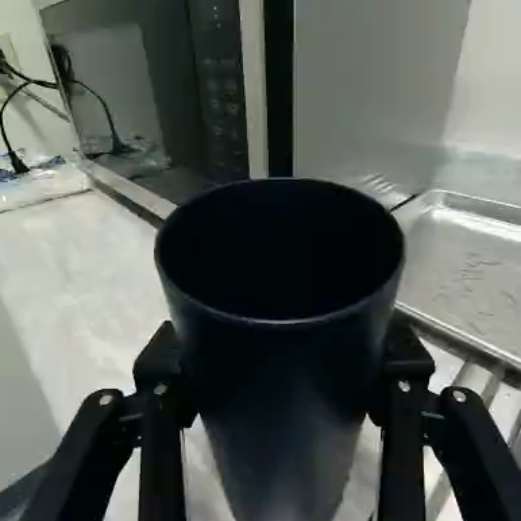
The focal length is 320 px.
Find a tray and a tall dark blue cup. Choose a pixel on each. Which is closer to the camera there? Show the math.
Tray: pixel (505, 277), depth ~ 36.8 cm
Tall dark blue cup: pixel (281, 269), depth ~ 14.5 cm
Comparison: 14.5 < 36.8
Closer: tall dark blue cup
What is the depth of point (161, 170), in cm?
40.2
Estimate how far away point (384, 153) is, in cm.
38.7
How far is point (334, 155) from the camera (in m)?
0.313
